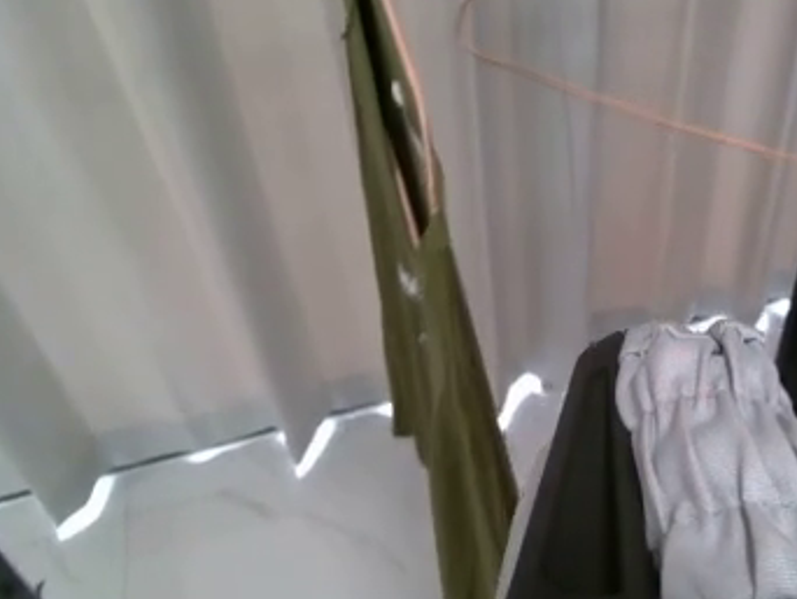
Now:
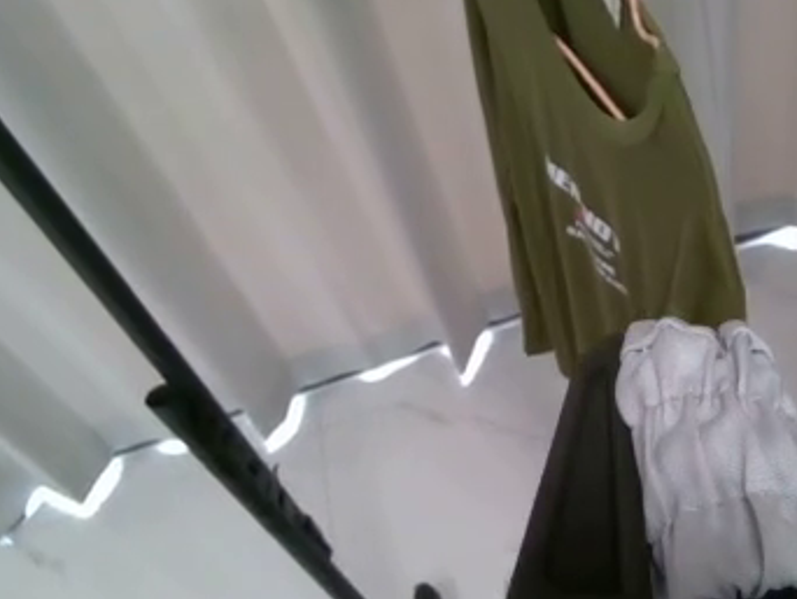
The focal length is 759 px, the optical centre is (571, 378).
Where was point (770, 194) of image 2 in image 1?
[625, 307]
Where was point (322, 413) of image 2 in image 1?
[132, 498]
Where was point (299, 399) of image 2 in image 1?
[106, 481]
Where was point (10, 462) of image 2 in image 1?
out of view
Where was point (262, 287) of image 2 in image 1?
[74, 357]
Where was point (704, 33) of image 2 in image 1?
[568, 152]
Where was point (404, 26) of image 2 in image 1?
[264, 108]
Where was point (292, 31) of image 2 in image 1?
[138, 97]
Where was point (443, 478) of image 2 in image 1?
[262, 579]
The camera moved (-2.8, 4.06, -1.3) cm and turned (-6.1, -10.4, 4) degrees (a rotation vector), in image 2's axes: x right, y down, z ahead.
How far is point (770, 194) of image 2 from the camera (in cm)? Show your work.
Match in image 1: (625, 307)
Lens distortion: small
Corrected for the turn = (625, 307) rotated by (6.1, 10.4, -4) degrees = (761, 212)
Disparity in y = 212 − 194 = 18 px
Pixels from centre = 212 − 378 = -166 px
Depth = (focal length × move down − pixels from centre × move ahead) ÷ disparity = (759 × 4.06 − (-166) × (-1.3)) ÷ 18 = (3081.54 − 215.8) ÷ 18 = 2865.74 ÷ 18 = 159.2 cm
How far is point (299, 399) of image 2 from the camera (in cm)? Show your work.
Match in image 1: (106, 481)
Lens distortion: small
Corrected for the turn = (106, 481) rotated by (6.1, 10.4, -4) degrees = (286, 419)
Disparity in y = 419 − 399 = 20 px
Pixels from centre = 419 − 378 = 41 px
Depth = (focal length × move down − pixels from centre × move ahead) ÷ disparity = (759 × 4.06 − 41 × (-1.3)) ÷ 20 = (3081.54 − (-53.3)) ÷ 20 = 3134.84 ÷ 20 = 156.7 cm
